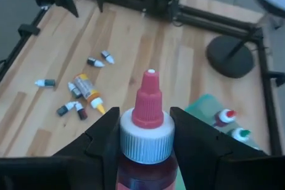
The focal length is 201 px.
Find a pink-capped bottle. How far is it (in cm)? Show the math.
Pixel: (147, 125)
Opposite edges: (120, 128), (174, 131)
Size in the image = sqrt((174 - 120)^2 + (131 - 128)^2) = 54 px
Real size: about 2.4 cm
Depth = focal length * real size / size in the image = 201 * 2.4 / 54 = 8.9 cm
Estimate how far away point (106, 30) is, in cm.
64.8
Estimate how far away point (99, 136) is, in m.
0.072
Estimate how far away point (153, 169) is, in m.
0.088
